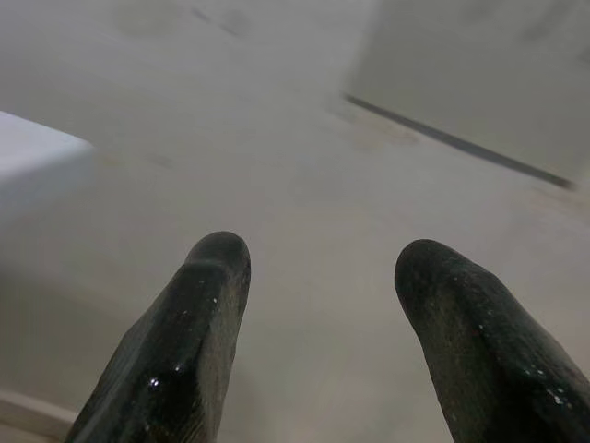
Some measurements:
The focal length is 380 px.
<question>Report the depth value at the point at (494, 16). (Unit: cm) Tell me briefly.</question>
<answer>Along the camera's viewing axis, the point at (494, 16) is 35.7 cm out.</answer>
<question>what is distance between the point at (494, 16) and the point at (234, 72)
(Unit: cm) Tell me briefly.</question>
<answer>The point at (494, 16) and the point at (234, 72) sit about 26.6 cm from each other.</answer>
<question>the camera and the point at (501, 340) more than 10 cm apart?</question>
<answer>No</answer>
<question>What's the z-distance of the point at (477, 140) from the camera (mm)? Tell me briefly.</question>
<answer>Seen from the camera, the point at (477, 140) lies at a depth of 412 mm.</answer>
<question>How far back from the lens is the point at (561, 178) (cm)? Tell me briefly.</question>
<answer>The z-distance from the camera to the point at (561, 178) is 41.9 cm.</answer>
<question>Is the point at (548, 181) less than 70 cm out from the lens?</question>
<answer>Yes</answer>
